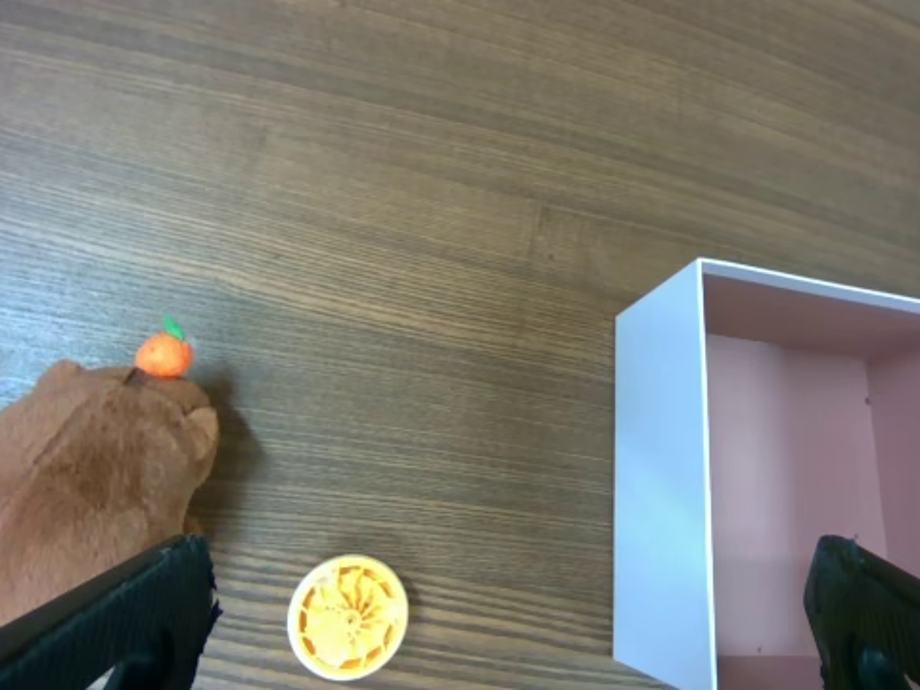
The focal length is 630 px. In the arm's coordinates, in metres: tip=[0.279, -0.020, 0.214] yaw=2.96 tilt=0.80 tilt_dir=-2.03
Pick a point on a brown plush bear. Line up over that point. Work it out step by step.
Brown plush bear: pixel (75, 478)
Going straight down, the gripper lands at: (385, 546)
Gap right in the image: about -0.112 m
Gap up in the image: about 0.022 m
Image right, in the arm's axes = (cos(yaw), sin(yaw)) = (cos(2.96), sin(2.96)) = (-0.984, 0.181)
Image up, in the arm's axes = (-sin(yaw), cos(yaw)) = (-0.181, -0.984)
Move = gap right * image right + gap up * image up = -0.112 * (-0.984, 0.181) + 0.022 * (-0.181, -0.984) = (0.106, -0.042) m
Target = tip + move = (0.279, -0.020) + (0.106, -0.042) = (0.385, -0.062) m
Length of the move = sqrt(0.106^2 + (-0.042)^2) = 0.114 m
Lined up to begin with (within 0.02 m)? 0.114 >= 0.02, so no
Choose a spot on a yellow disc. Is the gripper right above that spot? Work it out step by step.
Yellow disc: pixel (347, 616)
Going straight down, the gripper lands at: (385, 546)
Gap right in the image: about -0.016 m
Gap up in the image: about -0.028 m
Image right, in the arm's axes = (cos(yaw), sin(yaw)) = (cos(2.96), sin(2.96)) = (-0.984, 0.181)
Image up, in the arm's axes = (-sin(yaw), cos(yaw)) = (-0.181, -0.984)
Move = gap right * image right + gap up * image up = -0.016 * (-0.984, 0.181) + (-0.028) * (-0.181, -0.984) = (0.021, 0.025) m
Target = tip + move = (0.279, -0.020) + (0.021, 0.025) = (0.300, 0.005) m
Length of the move = sqrt(0.021^2 + 0.025^2) = 0.033 m
Lined up (within 0.02 m)? 0.033 >= 0.02, so no
